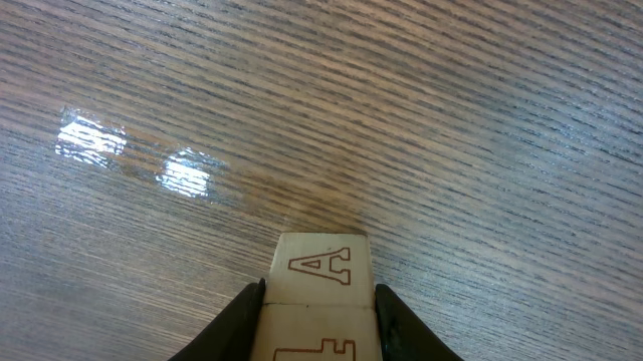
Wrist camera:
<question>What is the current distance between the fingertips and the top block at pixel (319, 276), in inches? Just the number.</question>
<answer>0.3</answer>
